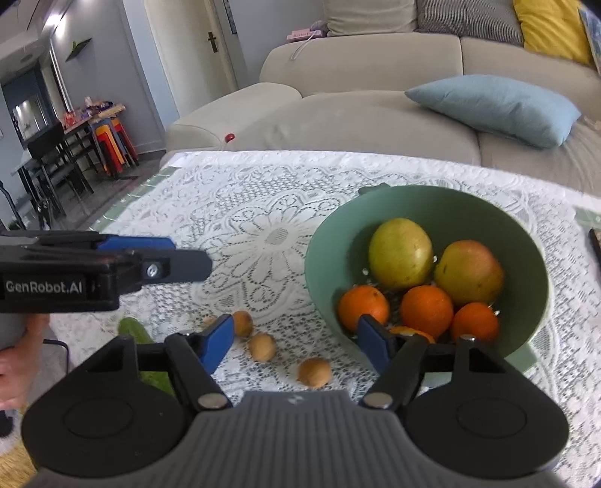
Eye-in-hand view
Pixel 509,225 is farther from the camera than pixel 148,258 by 7.4 centimetres.
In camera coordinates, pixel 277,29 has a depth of 119.6 centimetres.
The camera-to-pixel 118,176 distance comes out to 233.0 centimetres.
